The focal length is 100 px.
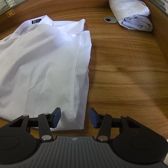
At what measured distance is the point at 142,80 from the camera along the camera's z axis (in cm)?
20.9

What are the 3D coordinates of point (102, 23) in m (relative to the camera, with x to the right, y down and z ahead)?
(0.073, -0.223, 0.305)

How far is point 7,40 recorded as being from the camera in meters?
0.332

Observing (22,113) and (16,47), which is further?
(16,47)

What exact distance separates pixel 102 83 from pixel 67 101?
100 millimetres

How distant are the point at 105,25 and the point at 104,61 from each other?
16.9 centimetres

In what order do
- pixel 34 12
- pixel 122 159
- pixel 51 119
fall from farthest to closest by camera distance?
pixel 34 12 > pixel 51 119 > pixel 122 159

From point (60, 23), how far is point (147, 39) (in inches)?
13.04

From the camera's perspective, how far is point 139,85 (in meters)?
0.204

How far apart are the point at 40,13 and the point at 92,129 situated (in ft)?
1.794

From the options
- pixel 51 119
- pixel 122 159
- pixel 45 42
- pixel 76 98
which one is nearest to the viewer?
pixel 122 159

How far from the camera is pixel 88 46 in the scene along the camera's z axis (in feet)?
0.628

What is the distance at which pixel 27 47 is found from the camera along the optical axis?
0.735 feet

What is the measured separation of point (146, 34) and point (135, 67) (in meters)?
0.187

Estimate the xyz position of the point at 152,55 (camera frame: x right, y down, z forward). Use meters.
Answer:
(0.215, -0.087, 0.235)

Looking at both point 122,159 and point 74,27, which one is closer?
point 122,159

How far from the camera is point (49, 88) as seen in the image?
167mm

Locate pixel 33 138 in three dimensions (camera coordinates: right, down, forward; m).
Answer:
(-0.031, 0.035, 0.049)

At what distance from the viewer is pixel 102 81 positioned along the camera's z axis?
0.709 ft

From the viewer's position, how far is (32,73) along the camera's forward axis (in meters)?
0.205

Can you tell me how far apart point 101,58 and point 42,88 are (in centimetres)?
16.0

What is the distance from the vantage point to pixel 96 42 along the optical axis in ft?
0.870

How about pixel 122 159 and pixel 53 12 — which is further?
pixel 53 12
